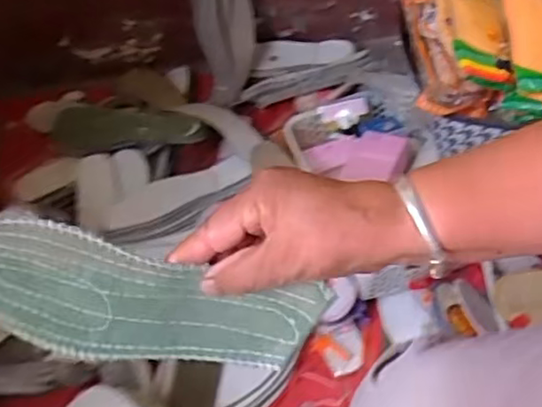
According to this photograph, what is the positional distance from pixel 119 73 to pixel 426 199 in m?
1.004

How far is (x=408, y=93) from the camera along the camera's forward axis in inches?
32.20

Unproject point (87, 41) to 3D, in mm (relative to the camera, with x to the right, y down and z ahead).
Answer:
(-315, -295, 1172)

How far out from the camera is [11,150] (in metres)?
1.191

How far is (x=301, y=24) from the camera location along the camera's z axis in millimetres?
1144

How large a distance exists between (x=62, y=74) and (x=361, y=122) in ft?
1.983

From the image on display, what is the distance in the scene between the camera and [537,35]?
1.957 ft

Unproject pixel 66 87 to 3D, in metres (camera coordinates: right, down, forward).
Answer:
(-0.370, -0.228, 1.268)

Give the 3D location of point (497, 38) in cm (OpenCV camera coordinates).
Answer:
(23.5, -17.1, 60.5)

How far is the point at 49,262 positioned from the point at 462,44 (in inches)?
16.17

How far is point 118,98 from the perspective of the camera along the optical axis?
1.193 metres

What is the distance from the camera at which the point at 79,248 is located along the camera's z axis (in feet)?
1.250

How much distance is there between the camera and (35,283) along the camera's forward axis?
0.398m

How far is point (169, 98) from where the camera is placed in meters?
1.136

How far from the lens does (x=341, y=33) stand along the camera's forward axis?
1163 mm
